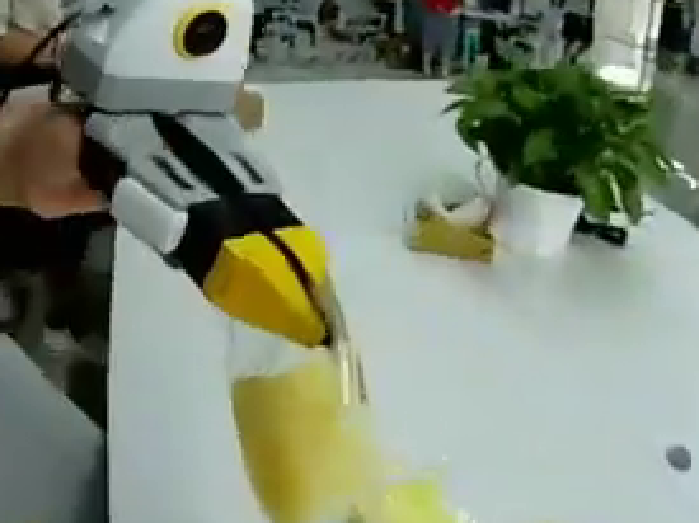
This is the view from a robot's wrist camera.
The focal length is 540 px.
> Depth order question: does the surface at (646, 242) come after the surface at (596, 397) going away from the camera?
Yes
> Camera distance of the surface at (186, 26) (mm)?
203 mm
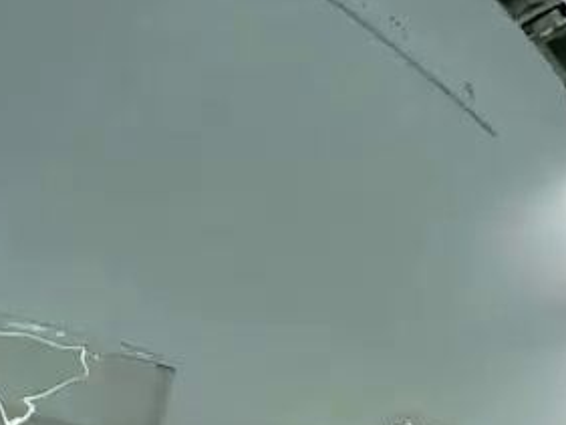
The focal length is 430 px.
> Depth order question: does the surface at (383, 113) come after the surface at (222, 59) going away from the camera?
Yes
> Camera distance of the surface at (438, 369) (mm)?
159 mm
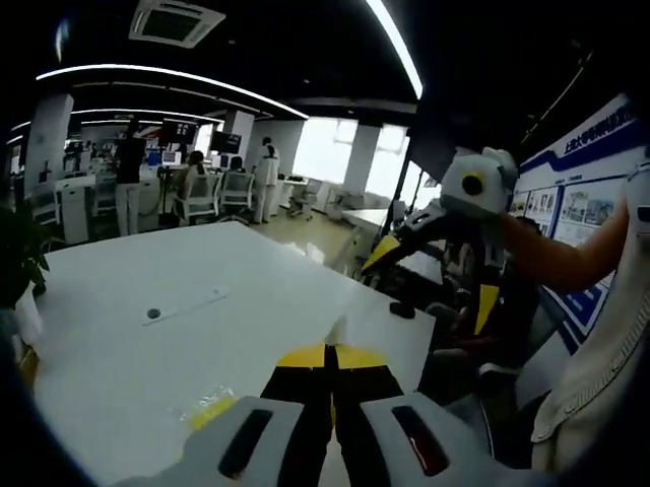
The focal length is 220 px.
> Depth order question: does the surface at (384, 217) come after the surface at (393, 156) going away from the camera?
No
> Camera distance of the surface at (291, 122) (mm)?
5601 mm
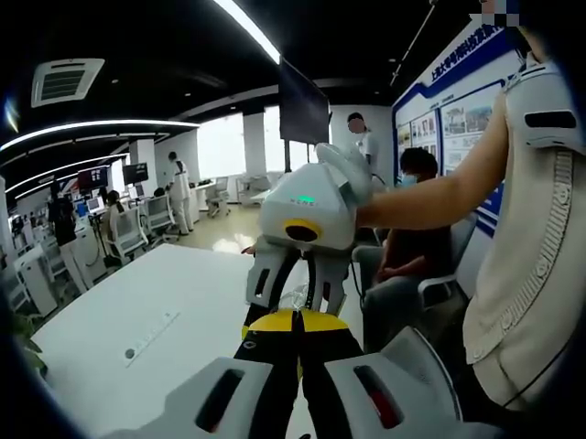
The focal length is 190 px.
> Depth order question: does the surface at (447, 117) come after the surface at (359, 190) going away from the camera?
Yes
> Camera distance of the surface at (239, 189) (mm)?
5061 mm
